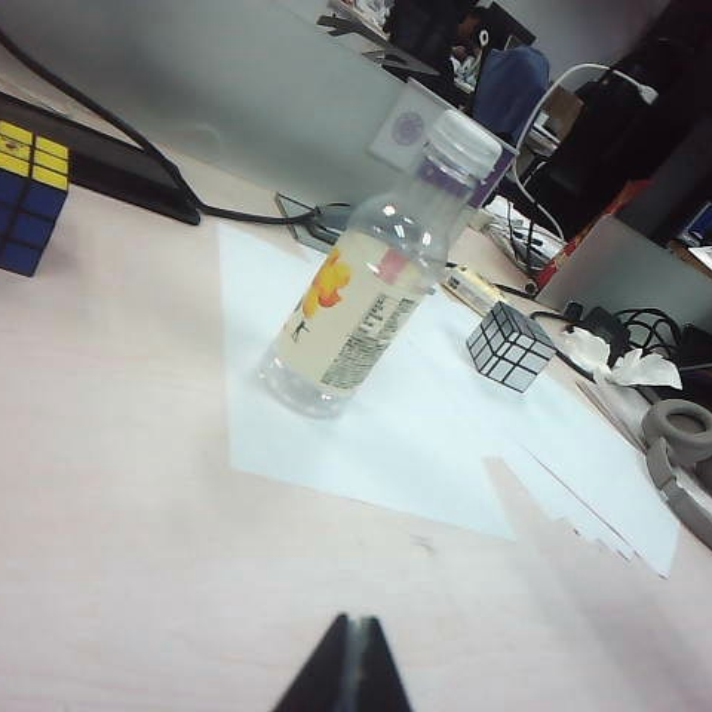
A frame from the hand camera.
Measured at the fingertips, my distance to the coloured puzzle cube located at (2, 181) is 0.343 m.
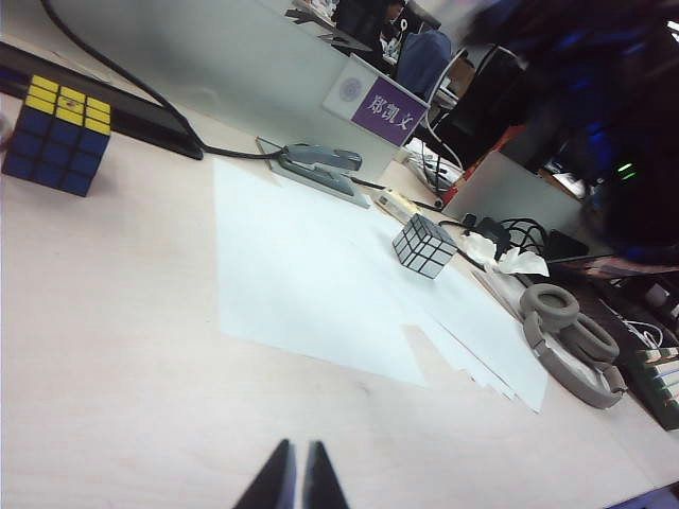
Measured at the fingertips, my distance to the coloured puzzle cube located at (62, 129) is 0.342 m.
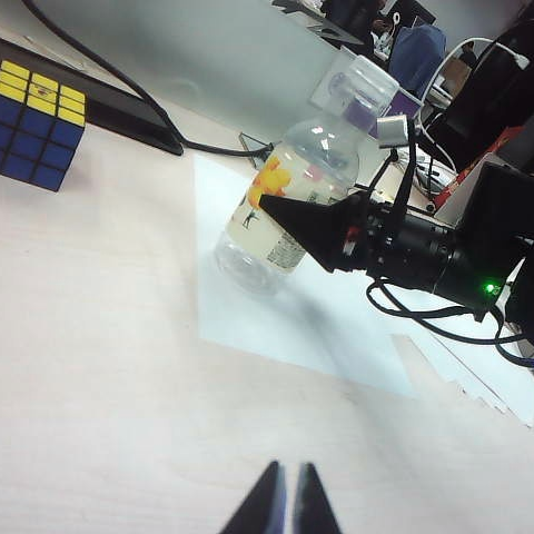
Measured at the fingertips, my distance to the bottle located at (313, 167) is 0.305 m.
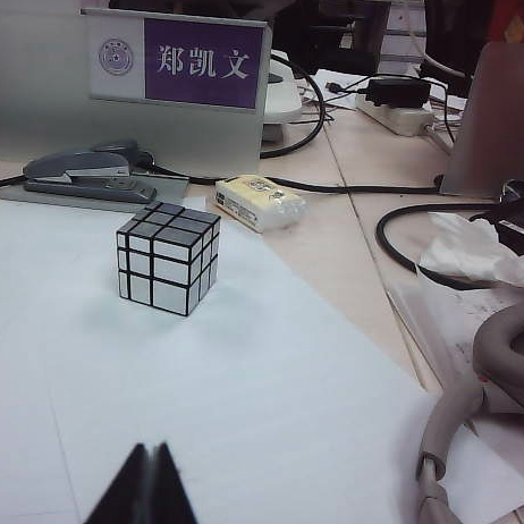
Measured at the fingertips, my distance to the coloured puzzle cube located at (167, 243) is 0.258 m.
